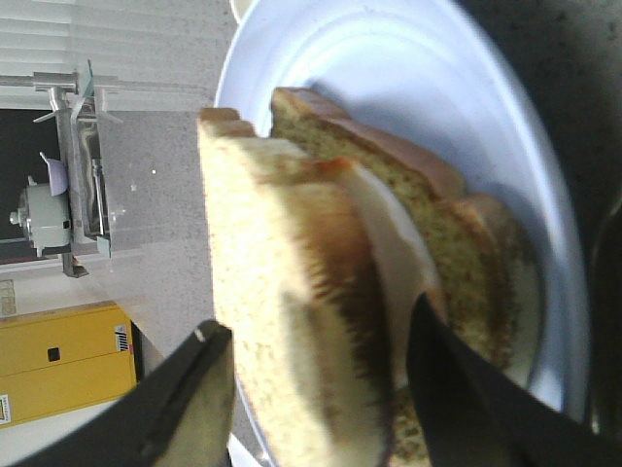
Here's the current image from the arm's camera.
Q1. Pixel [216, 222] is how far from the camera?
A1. roughly 7.0 in

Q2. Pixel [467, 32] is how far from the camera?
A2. roughly 4.2 in

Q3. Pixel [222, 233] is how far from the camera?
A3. roughly 6.8 in

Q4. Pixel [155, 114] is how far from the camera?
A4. roughly 20.0 in

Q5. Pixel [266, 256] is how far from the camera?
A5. roughly 5.4 in

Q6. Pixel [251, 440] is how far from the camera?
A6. roughly 13.2 in

